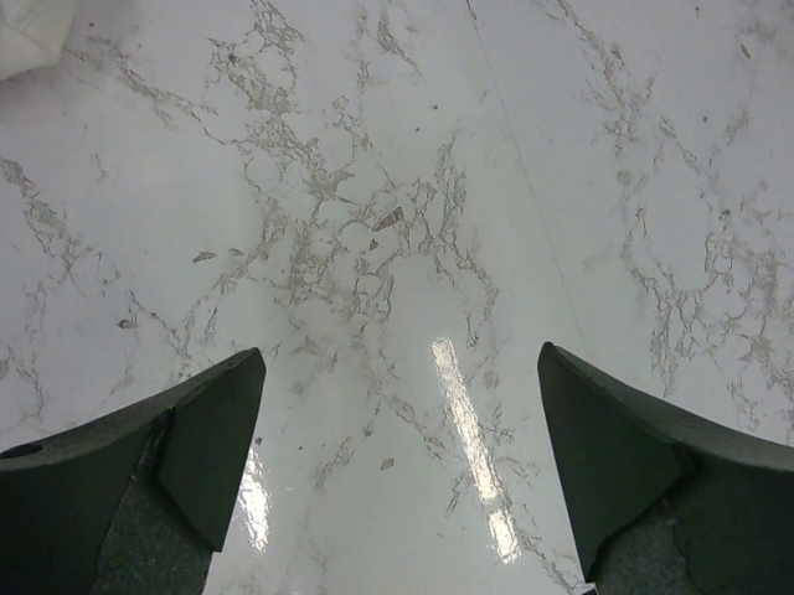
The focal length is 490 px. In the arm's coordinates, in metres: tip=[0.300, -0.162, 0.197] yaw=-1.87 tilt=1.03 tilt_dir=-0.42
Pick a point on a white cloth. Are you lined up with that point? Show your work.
White cloth: pixel (34, 25)
Spot straight below the gripper: (350, 365)
Error right in the picture ≈ -0.171 m
Error up in the picture ≈ 0.175 m
Picture right, in the arm's axes = (cos(yaw), sin(yaw)) = (cos(-1.87), sin(-1.87)) = (-0.295, -0.956)
Picture up, in the arm's axes = (-sin(yaw), cos(yaw)) = (0.956, -0.295)
Move = error right · picture right + error up · picture up = -0.171 · (-0.295, -0.956) + 0.175 · (0.956, -0.295) = (0.218, 0.112) m
Target = tip + move = (0.300, -0.162) + (0.218, 0.112) = (0.518, -0.050) m
Distance to move = √(0.218² + 0.112²) = 0.245 m
Lined up (within 0.02 m)? 0.245 ≥ 0.02, so no
